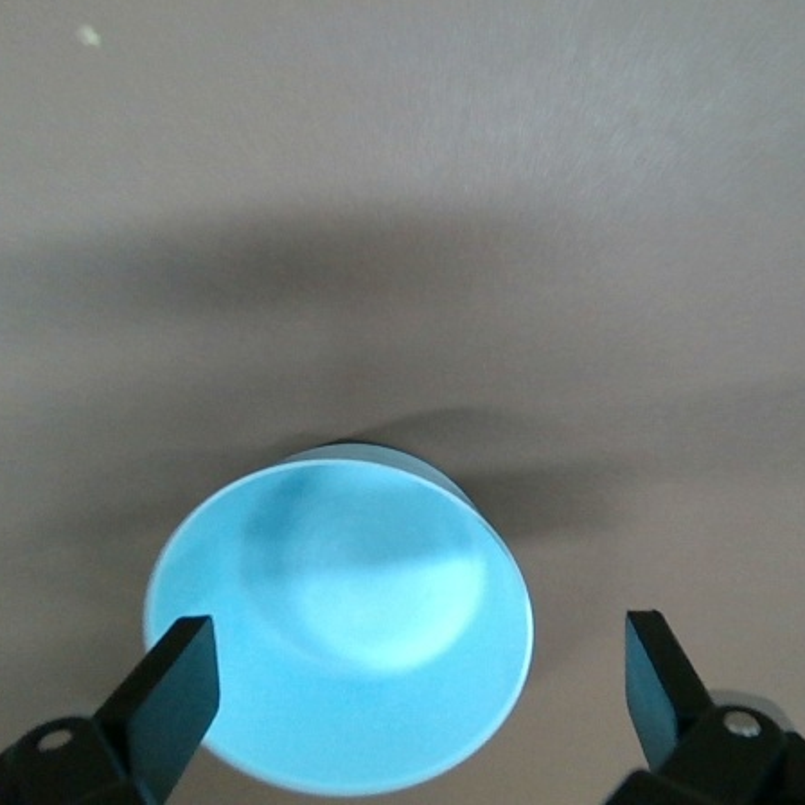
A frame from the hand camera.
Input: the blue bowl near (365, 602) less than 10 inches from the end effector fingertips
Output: yes
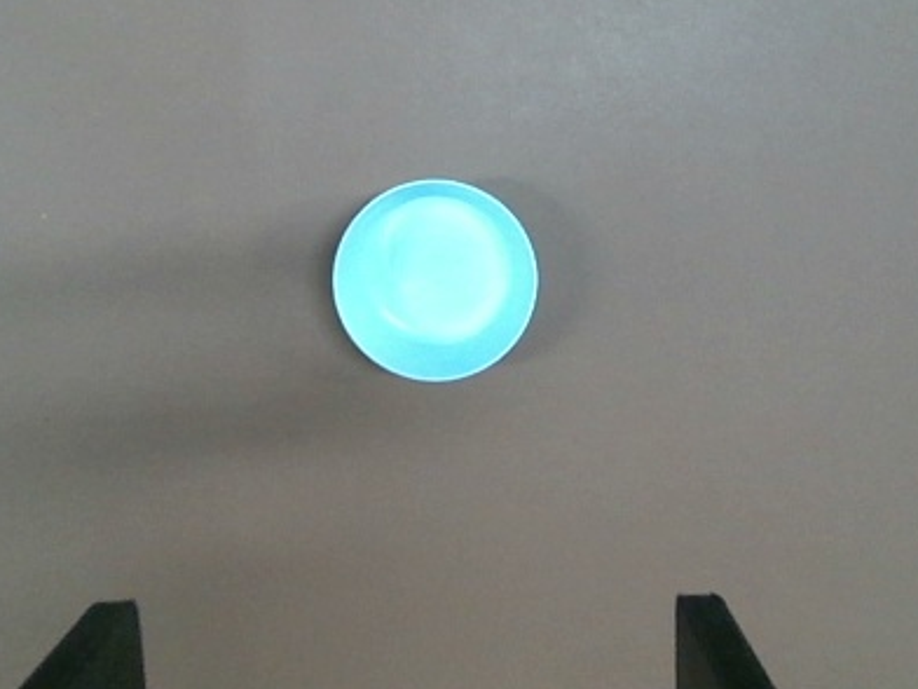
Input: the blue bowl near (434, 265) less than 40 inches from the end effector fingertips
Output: yes
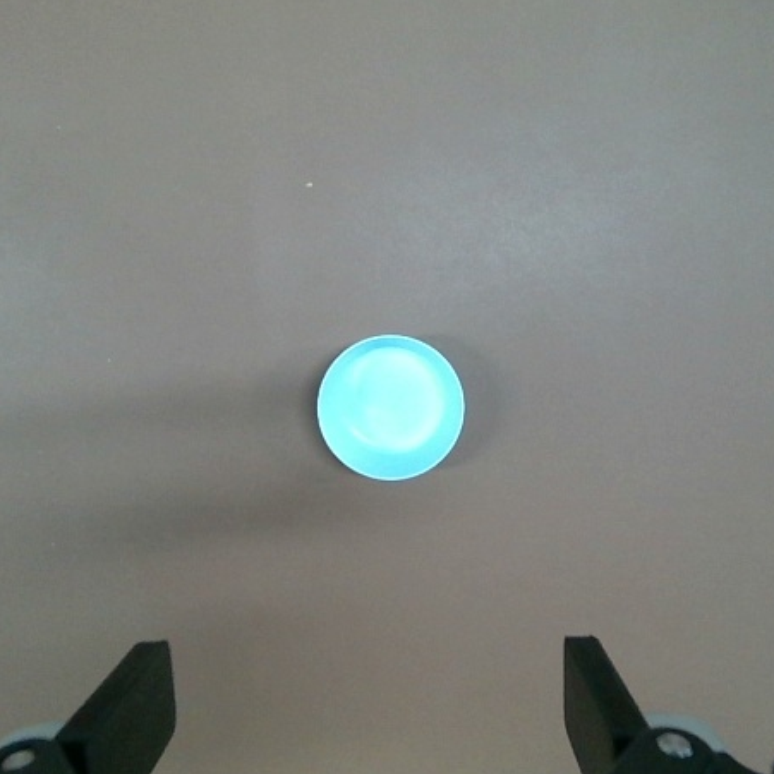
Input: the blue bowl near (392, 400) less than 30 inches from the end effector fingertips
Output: yes
